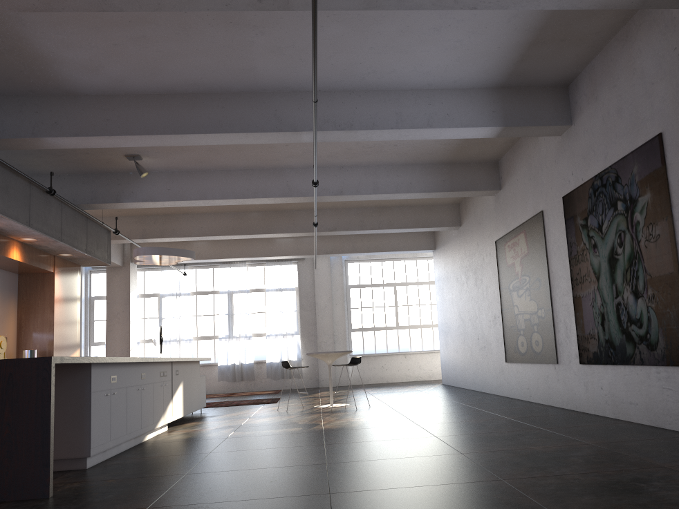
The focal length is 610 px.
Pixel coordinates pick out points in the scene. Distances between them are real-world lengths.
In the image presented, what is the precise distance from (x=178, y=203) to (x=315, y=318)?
8739 millimetres

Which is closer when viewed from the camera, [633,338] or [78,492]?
[78,492]

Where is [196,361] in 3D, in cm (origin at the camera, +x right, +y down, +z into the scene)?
(-237, 178, 1028)

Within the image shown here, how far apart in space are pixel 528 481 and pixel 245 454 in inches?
111

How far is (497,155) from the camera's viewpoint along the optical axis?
999 cm

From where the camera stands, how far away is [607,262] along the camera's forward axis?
21.6 ft

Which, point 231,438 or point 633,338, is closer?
point 633,338

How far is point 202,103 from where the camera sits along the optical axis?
23.7 feet

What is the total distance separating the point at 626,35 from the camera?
602 cm

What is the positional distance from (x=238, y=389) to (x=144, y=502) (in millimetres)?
14171

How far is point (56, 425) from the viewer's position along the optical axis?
5.41m

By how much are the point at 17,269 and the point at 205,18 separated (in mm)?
5754

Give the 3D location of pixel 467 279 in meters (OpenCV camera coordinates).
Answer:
(2.68, 0.52, 12.68)

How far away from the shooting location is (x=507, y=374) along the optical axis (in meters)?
10.3

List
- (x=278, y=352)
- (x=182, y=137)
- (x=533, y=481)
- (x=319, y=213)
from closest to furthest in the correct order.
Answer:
(x=533, y=481) → (x=182, y=137) → (x=319, y=213) → (x=278, y=352)

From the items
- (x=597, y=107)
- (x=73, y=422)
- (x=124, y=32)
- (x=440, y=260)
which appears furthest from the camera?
(x=440, y=260)

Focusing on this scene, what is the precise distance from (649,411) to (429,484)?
3147mm

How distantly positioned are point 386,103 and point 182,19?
8.42ft

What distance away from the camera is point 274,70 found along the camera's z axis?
6.76 meters

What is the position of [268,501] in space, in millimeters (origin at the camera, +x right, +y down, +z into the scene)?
(-425, 1493, 3687)

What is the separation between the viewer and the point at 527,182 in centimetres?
895

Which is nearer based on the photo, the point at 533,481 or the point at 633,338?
the point at 533,481

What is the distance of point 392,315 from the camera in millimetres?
18585
